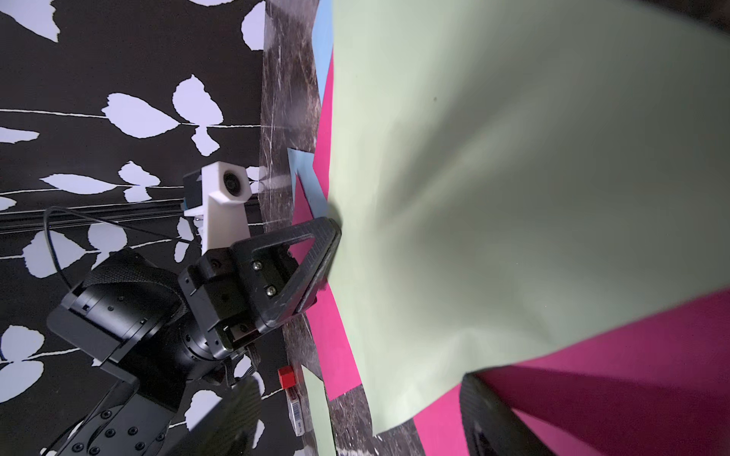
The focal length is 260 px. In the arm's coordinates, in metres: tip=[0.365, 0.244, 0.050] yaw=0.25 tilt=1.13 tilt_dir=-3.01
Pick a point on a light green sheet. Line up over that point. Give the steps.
Light green sheet: pixel (530, 163)
Spot straight below the gripper: (439, 348)
Gap right in the picture ≈ 0.022 m
Gap up in the picture ≈ 0.074 m
Picture right, in the arm's axes = (cos(yaw), sin(yaw)) = (cos(0.25), sin(0.25)) = (0.969, 0.247)
Picture up, in the arm's axes = (-sin(yaw), cos(yaw)) = (-0.247, 0.969)
Move = gap right × picture right + gap up × picture up = 0.022 × (0.969, 0.247) + 0.074 × (-0.247, 0.969) = (0.003, 0.077) m
Target = tip + move = (0.365, 0.244) + (0.003, 0.077) = (0.368, 0.321) m
Distance to move = √(0.003² + 0.077²) = 0.077 m
Lined up to begin with (within 0.02 m)? 0.077 ≥ 0.02, so no
